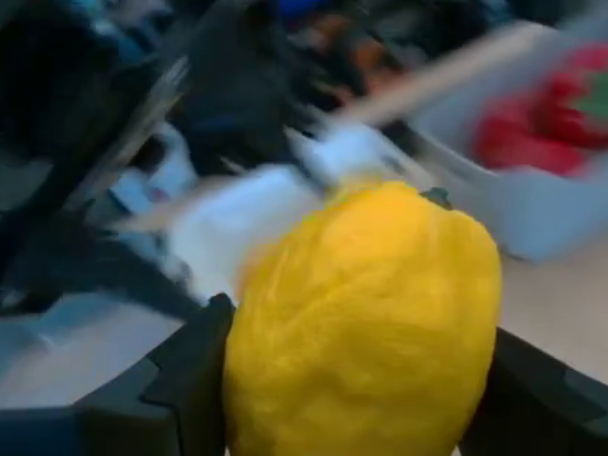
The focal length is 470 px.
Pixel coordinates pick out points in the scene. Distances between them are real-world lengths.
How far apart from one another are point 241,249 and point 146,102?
0.244 meters

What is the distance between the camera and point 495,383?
3.03 inches

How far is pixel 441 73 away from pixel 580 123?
0.357 meters

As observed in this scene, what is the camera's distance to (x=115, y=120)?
173 millimetres

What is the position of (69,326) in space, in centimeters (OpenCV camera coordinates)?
(-25.0, 10.5, 48.9)

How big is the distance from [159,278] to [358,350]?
13.8cm

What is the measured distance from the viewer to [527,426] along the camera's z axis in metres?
0.069

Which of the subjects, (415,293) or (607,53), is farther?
(607,53)

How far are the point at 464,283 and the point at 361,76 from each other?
6.286 feet

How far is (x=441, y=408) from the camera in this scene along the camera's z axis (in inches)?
2.91

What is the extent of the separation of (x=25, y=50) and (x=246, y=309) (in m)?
0.119

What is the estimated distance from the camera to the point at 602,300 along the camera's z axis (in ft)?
0.909

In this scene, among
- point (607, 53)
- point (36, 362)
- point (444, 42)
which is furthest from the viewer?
point (444, 42)

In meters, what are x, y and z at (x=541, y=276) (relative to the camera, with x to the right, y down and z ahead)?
(0.159, 0.033, 0.308)

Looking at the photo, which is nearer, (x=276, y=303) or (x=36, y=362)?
(x=276, y=303)

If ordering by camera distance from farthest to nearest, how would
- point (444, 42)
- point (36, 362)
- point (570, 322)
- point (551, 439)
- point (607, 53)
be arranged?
point (444, 42) → point (36, 362) → point (607, 53) → point (570, 322) → point (551, 439)

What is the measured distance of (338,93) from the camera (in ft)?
6.445

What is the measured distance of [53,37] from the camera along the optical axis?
152 millimetres

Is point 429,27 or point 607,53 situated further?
point 429,27

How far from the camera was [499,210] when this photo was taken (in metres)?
0.304

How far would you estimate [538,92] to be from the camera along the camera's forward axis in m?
0.332

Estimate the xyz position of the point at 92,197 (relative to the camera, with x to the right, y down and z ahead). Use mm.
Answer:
(-84, -12, 184)

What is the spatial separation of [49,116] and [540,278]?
0.972 feet
